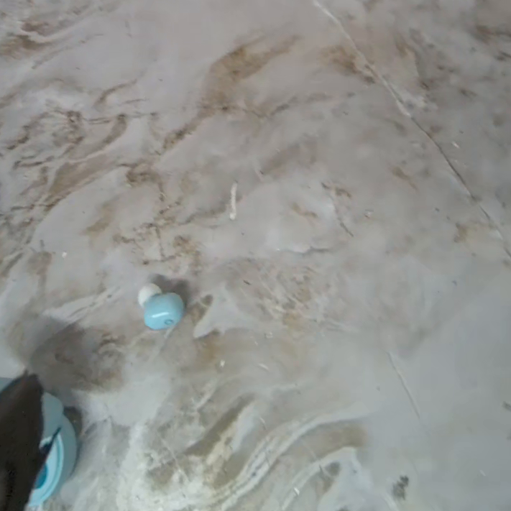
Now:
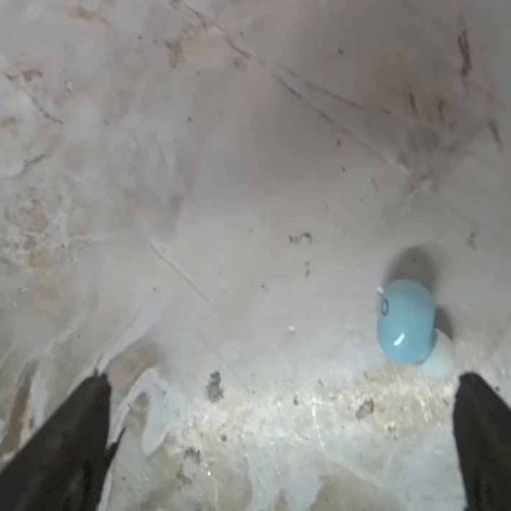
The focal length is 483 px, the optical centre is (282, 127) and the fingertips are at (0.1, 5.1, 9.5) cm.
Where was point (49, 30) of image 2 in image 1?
[368, 170]
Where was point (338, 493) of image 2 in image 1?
out of view
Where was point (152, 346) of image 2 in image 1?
[359, 430]
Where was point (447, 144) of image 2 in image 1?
out of view
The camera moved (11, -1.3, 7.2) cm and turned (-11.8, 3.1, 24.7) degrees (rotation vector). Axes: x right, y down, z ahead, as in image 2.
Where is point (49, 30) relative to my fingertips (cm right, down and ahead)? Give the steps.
In image 1: (368, 170)
Lens distortion: small
Without the rotation = (368, 170) rotated by (11.8, -3.1, -24.7) degrees = (332, 39)
Shift in x = 332 - 49 = 283 px
Pixels from centre = 332 - 282 = 50 px
Depth = (focal length * move right - pixels from centre * move ahead) / shift = (483 * 11 - 50 * 7.2) / 283 = (5313 - 360) / 283 = 4953 / 283 = 17.5 cm
Right of the camera: about -8.5 cm
Down from the camera: about -3.3 cm
Offset = (right, down, depth) - fingertips = (-8.5, -3.3, 17.5) - (0.1, 5.1, 9.5) = (-8.6, -8.4, 8.0) cm
Between the fingers? no
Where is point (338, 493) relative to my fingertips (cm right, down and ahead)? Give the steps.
In image 1: out of view, so can't triangulate
Depth by eye: about 15.6 cm
Right of the camera: about 1.8 cm
Down from the camera: about 11.0 cm
Offset = (right, down, depth) - fingertips = (1.8, 11.0, 15.6) - (0.1, 5.1, 9.5) = (1.7, 5.9, 6.1) cm
Between the fingers? no
